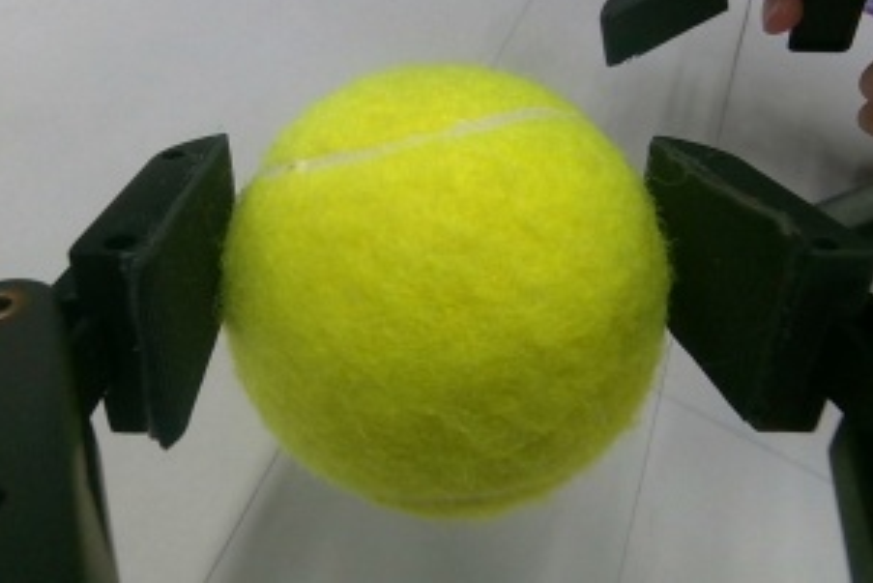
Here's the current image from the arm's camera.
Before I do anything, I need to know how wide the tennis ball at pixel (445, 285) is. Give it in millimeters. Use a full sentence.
Width-wise, the tennis ball at pixel (445, 285) comes in at 63 millimeters.
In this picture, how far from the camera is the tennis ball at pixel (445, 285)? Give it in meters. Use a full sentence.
Seen from the camera, the tennis ball at pixel (445, 285) lies at a depth of 0.077 meters.
